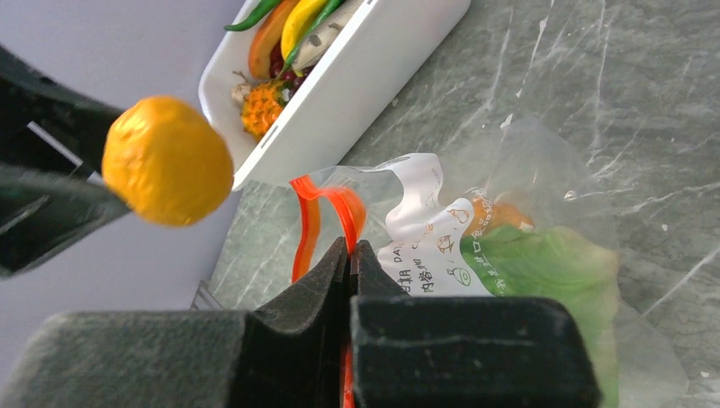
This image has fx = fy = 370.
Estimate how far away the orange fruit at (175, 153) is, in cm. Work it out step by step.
Physical span ~ 5.3 cm
Edge pixels: (127, 203), (207, 122)
Span in the image = sqrt((207 - 127)**2 + (203 - 122)**2) = 114 px
Distance from the camera = focal length * physical span / span in the image = 370 * 5.3 / 114 = 17.2 cm
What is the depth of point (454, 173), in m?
0.432
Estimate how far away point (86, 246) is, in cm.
61.7
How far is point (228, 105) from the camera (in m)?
0.652
